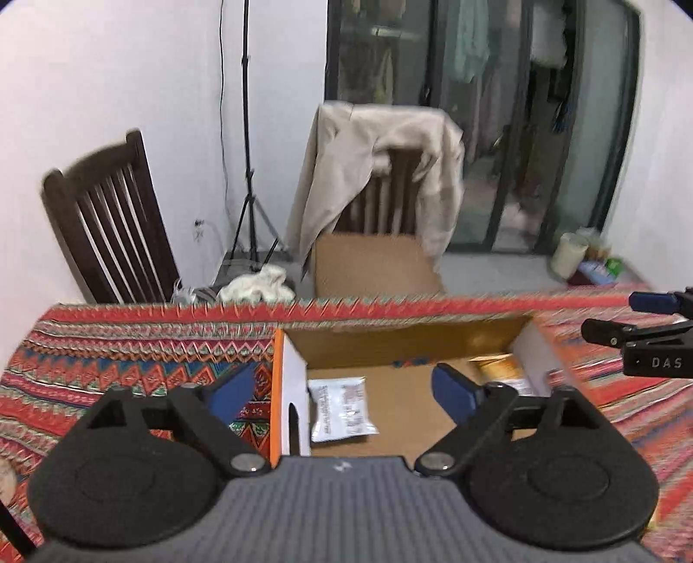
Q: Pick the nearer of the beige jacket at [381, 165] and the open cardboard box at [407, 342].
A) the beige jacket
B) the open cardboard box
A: B
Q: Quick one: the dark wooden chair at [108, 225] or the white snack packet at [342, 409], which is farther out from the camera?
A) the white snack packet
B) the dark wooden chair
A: B
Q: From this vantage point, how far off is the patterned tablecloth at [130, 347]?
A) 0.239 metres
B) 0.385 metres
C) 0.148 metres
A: B
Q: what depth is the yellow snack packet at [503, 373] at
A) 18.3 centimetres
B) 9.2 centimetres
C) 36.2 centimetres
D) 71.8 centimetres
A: C
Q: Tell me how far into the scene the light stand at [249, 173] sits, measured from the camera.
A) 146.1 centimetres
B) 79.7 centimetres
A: A
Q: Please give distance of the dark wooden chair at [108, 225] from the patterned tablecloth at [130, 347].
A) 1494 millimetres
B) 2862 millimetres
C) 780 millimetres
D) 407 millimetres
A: D
